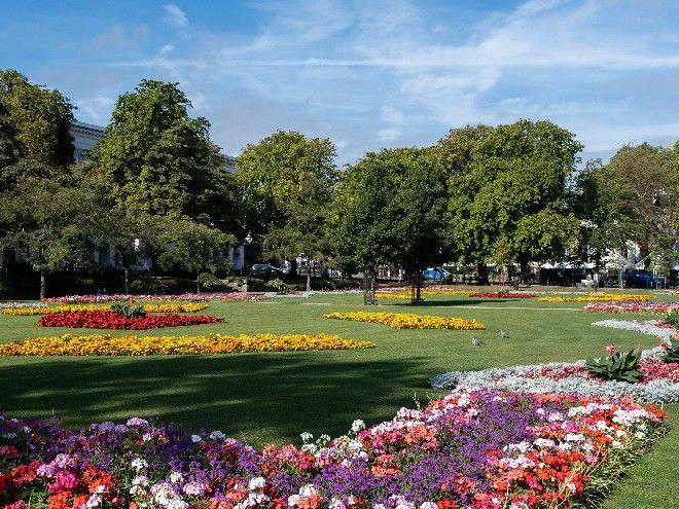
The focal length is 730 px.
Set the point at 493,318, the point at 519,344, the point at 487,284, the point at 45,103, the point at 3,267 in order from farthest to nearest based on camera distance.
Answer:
1. the point at 487,284
2. the point at 45,103
3. the point at 3,267
4. the point at 493,318
5. the point at 519,344

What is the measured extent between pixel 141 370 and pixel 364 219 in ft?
58.3

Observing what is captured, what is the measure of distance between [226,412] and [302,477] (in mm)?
3132

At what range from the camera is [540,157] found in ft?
169

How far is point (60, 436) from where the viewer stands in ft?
19.0

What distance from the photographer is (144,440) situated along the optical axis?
561 cm

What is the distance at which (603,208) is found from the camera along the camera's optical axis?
54.0 metres

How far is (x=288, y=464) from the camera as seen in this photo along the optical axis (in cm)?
545

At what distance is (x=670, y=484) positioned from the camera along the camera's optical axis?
19.1 ft

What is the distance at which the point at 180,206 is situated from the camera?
4472 centimetres

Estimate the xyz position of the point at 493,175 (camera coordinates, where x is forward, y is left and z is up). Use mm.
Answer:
(52368, -11046, 5686)

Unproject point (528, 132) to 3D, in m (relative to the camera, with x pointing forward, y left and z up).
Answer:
(54.28, -14.06, 9.12)

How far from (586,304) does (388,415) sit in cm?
2380

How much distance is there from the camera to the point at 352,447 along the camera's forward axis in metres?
5.85

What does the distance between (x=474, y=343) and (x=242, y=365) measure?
5250 mm

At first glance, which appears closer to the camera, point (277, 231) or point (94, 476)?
point (94, 476)

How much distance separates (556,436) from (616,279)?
198ft

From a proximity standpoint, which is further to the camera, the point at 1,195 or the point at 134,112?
the point at 134,112

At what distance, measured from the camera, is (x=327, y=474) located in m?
5.24

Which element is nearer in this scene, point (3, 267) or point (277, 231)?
point (3, 267)

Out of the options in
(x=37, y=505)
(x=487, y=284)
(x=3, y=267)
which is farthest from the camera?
(x=487, y=284)

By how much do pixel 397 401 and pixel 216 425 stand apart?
8.11ft

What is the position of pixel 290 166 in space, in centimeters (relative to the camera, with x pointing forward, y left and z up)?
(6124, 407, 739)
